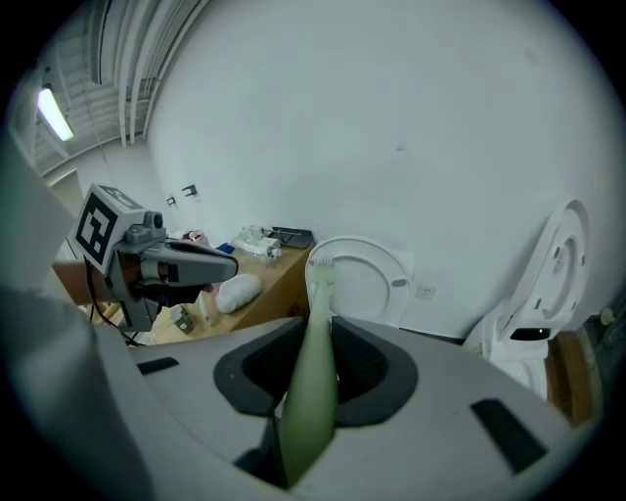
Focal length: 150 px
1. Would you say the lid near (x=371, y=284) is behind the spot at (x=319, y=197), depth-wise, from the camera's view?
No.
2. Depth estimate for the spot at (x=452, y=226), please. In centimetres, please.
43.1 cm.
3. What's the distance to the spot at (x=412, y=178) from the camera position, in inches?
17.1 in.
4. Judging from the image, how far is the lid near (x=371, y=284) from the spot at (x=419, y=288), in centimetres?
38.2 cm.
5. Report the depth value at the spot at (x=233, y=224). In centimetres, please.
112.7 cm.
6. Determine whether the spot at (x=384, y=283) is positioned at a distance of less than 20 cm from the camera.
No.
